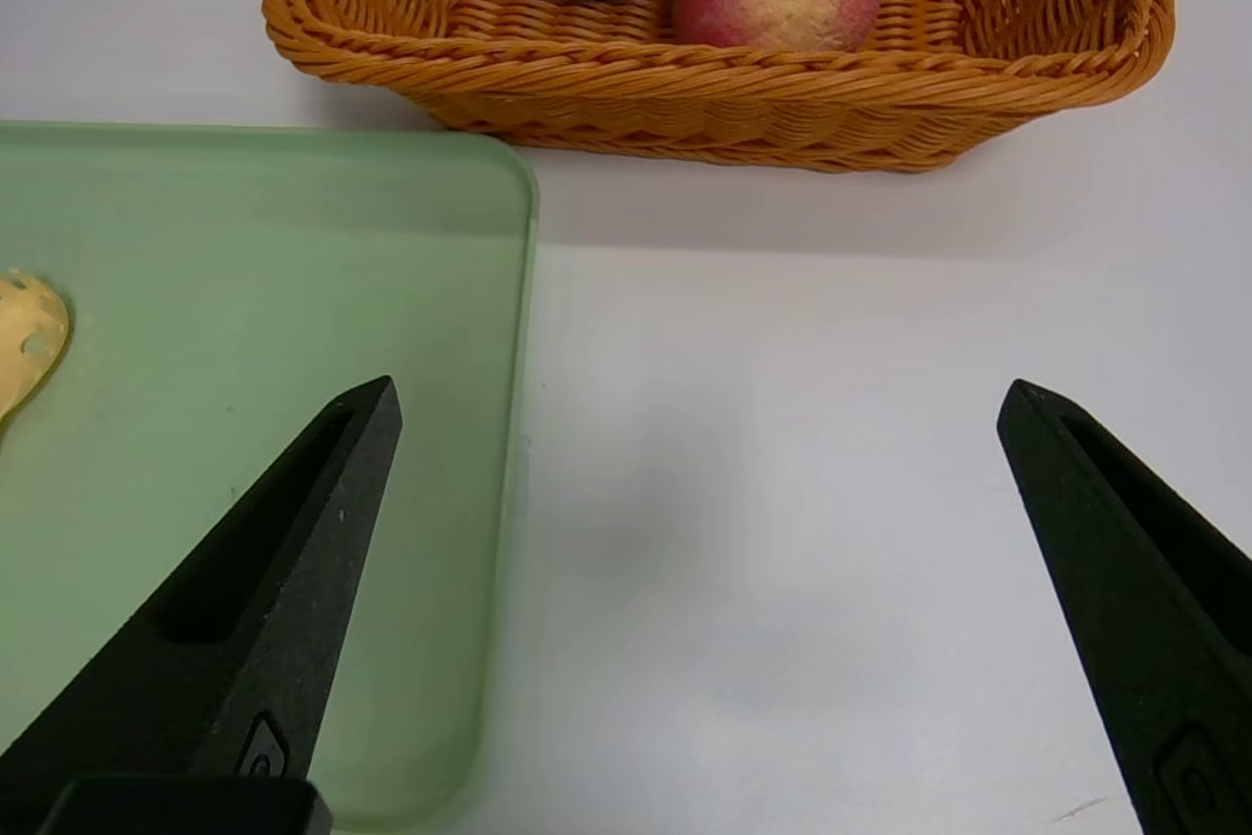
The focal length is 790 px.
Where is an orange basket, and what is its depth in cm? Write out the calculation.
Position in the image: (555, 74)
Edge pixels: (376, 85), (1140, 85)
Span in pixels = 1140 - 376 = 764 px
Actual span: about 24.7 cm
Depth = focal length * actual span / span in pixels = 790 * 24.7 / 764 = 25.5 cm
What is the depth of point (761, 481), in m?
0.30
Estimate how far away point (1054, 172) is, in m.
0.35
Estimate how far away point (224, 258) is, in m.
0.34
